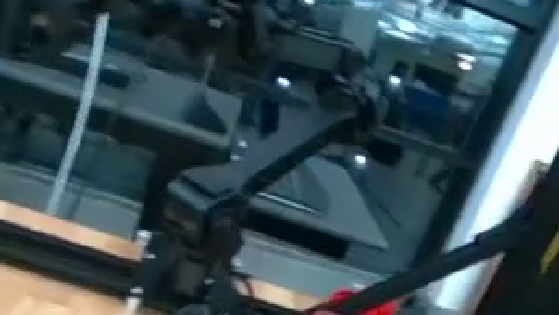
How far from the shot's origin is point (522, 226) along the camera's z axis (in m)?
0.696

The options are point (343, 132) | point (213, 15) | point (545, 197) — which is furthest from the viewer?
point (343, 132)

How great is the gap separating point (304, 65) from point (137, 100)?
1.702 ft

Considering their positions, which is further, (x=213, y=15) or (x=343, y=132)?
(x=343, y=132)

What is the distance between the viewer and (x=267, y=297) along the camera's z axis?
82.7 cm

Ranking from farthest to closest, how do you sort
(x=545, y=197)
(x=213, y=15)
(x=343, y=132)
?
1. (x=343, y=132)
2. (x=545, y=197)
3. (x=213, y=15)

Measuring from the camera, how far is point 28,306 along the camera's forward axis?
59.5cm

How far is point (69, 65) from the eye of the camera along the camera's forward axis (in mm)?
1145

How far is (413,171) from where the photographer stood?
387.3 centimetres

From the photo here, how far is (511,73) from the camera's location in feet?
12.283

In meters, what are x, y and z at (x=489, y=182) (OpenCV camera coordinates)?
(1.234, 0.157, 3.624)

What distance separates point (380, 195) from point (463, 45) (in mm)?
1022

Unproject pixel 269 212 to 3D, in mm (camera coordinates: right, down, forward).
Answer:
(-20, 98, 1061)

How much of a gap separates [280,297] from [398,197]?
3.159 metres

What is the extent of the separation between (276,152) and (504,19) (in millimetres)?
3318

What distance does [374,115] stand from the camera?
77.6cm

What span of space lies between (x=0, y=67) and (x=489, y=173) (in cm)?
315.0

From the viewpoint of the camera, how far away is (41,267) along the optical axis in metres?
0.668

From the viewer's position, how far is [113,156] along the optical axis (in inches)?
41.81

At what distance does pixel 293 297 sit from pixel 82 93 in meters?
0.521

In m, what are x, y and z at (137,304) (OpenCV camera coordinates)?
(-0.165, 0.171, 0.673)

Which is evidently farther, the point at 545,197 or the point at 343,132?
the point at 343,132
